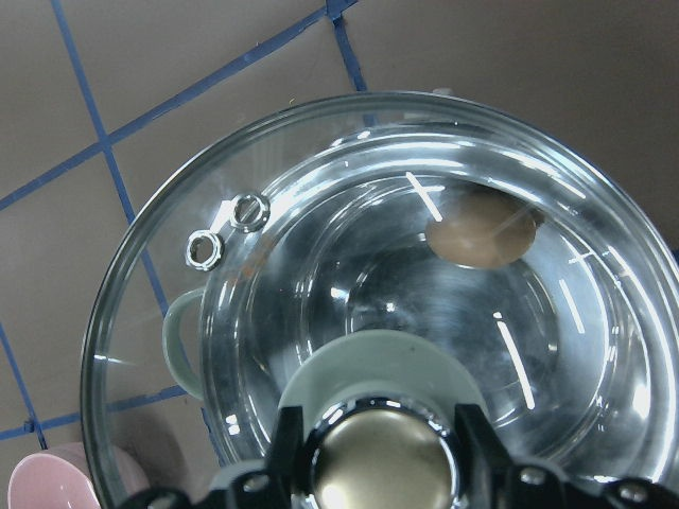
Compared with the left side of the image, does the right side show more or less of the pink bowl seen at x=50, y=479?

less

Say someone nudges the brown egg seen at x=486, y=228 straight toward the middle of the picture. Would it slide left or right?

left

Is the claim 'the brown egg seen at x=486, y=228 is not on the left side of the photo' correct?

yes

